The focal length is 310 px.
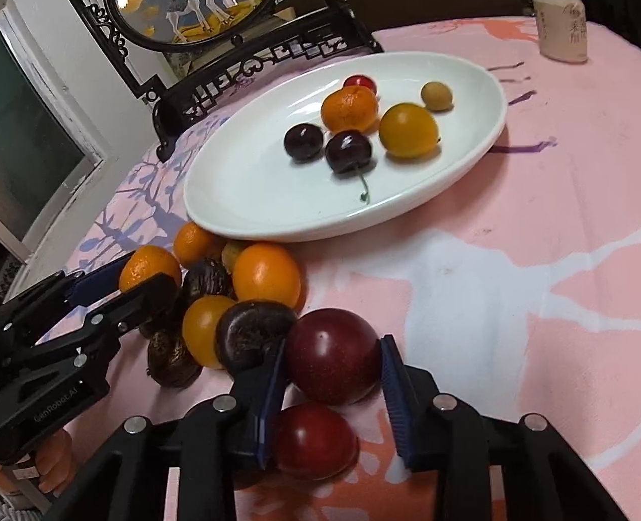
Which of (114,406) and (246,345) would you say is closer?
(246,345)

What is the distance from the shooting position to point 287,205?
20.4cm

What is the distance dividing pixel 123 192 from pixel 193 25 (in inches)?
11.74

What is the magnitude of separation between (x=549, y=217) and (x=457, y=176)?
5.6 centimetres

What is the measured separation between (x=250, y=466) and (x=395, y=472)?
6.0 cm

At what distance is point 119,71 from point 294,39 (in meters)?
0.305

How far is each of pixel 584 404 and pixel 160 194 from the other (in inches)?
17.12

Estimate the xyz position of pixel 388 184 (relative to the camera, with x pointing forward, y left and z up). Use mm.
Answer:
(179, -40, 45)

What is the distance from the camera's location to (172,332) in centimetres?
15.9

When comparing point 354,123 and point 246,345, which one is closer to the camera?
point 246,345

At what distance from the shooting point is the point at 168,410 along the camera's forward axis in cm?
15.2

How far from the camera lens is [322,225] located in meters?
0.136

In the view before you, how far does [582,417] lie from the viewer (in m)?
0.072

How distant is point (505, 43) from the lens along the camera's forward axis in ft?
0.902

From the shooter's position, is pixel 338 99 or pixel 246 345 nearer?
pixel 246 345

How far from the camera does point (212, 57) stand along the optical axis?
1154 mm

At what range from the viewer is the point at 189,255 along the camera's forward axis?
192 millimetres

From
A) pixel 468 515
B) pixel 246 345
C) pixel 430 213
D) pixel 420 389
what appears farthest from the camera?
pixel 430 213

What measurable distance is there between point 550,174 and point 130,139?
1489 millimetres

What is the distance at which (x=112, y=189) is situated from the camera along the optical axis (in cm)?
111.3

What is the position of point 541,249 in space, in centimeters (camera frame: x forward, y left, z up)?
(12.0, -10.4, 0.6)

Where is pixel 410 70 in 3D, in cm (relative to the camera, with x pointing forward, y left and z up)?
(24.8, -8.3, 18.2)

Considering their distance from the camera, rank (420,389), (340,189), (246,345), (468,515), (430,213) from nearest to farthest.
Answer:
(468,515), (420,389), (246,345), (430,213), (340,189)
